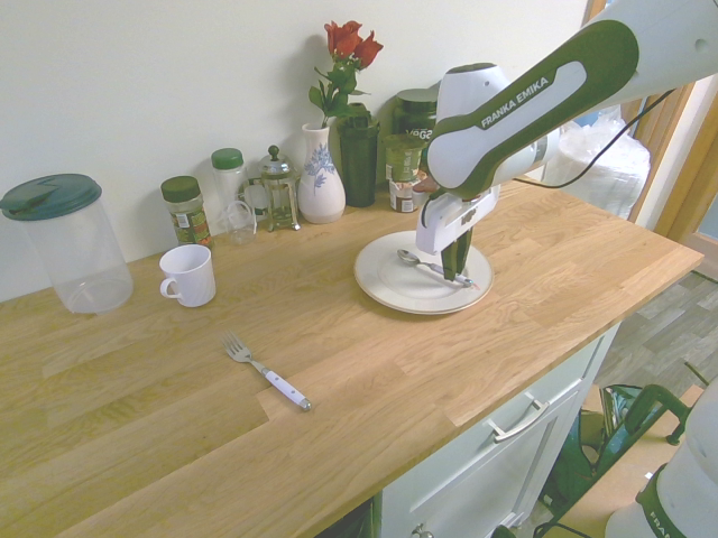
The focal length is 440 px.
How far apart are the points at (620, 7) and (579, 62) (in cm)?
4.9
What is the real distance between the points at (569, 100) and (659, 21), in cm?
8.1
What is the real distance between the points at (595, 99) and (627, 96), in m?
0.031
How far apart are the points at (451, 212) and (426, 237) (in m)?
0.054
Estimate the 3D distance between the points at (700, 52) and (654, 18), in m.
0.045
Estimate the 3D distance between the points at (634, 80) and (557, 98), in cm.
6.1
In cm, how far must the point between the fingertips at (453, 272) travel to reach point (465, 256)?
3.9
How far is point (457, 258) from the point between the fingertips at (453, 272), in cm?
4.7
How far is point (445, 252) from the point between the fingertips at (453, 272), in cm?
6.0
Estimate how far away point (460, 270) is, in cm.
79.4
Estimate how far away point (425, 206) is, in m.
0.637
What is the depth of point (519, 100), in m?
0.433
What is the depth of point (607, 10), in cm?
37.8
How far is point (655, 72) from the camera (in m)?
0.367
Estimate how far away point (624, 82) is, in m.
0.374
